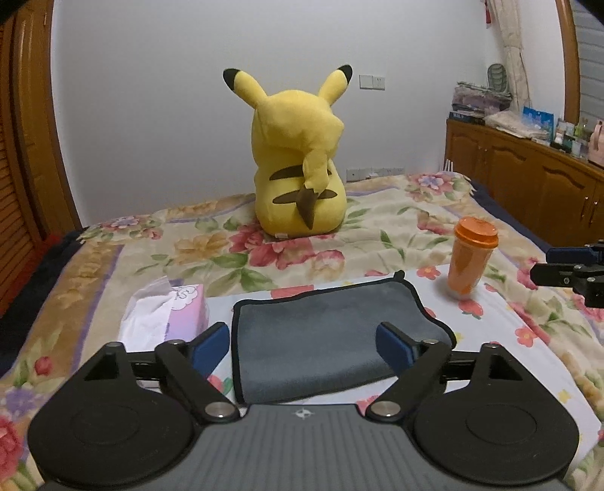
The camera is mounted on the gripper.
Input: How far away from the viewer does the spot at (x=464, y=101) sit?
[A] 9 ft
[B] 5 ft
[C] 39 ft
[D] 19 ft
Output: B
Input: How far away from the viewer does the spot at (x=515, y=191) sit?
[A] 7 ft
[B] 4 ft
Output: B
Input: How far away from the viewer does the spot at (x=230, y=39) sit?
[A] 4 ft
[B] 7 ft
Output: A
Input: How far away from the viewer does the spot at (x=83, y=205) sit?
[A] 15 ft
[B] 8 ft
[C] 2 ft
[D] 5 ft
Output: D
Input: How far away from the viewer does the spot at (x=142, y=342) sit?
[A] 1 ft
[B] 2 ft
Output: A
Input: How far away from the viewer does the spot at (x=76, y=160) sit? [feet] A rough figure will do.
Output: 4 ft
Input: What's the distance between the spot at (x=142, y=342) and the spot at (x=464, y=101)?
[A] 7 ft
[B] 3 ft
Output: A
